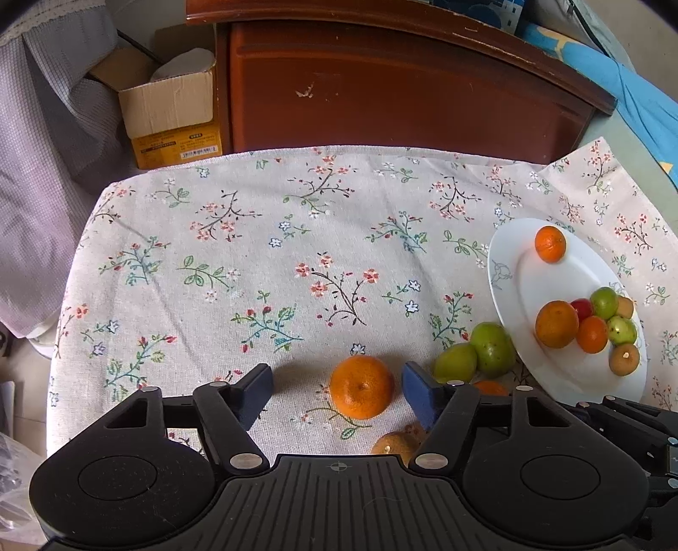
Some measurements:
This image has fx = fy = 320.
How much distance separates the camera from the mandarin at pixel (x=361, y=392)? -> 14.6 centimetres
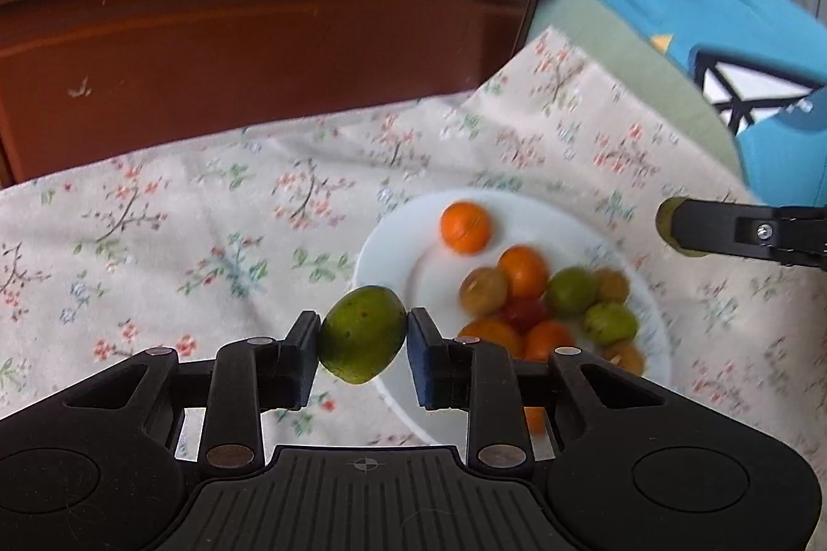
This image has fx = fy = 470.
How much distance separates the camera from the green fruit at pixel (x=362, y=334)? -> 13.8 centimetres
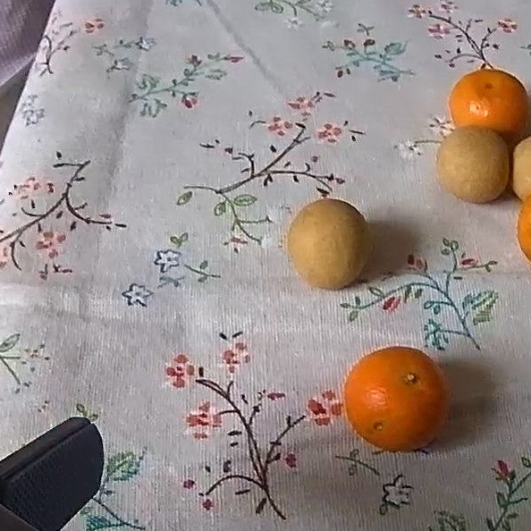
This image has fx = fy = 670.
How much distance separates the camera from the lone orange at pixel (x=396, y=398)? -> 17.5 centimetres
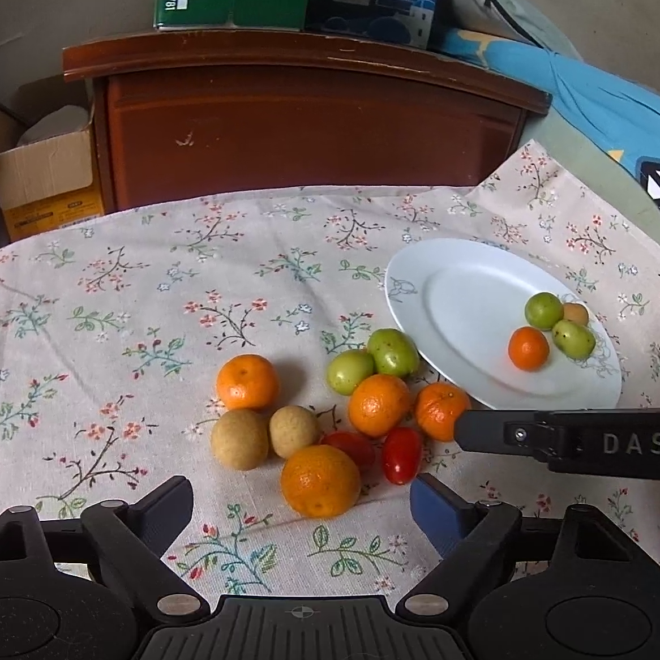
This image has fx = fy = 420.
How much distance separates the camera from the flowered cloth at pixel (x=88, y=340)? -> 24.3 centimetres
